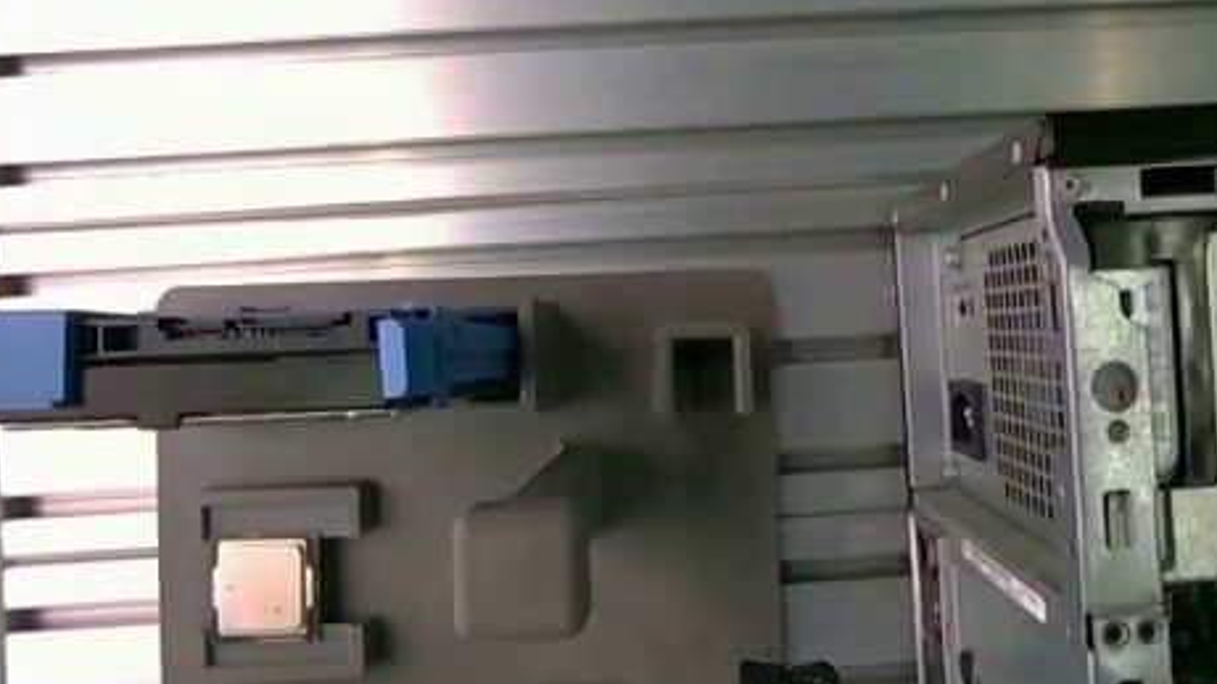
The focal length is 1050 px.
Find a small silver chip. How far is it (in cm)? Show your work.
Pixel: (262, 577)
Opposite edges: (212, 588), (315, 588)
Size in pixels = 315 − 212 = 103 px
Actual size ≈ 3.4 cm
Depth = focal length × actual size / size in pixels = 1050 × 3.4 / 103 = 34.7 cm
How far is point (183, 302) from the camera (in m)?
0.366
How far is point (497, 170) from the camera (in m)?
0.378
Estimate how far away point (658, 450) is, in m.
0.371
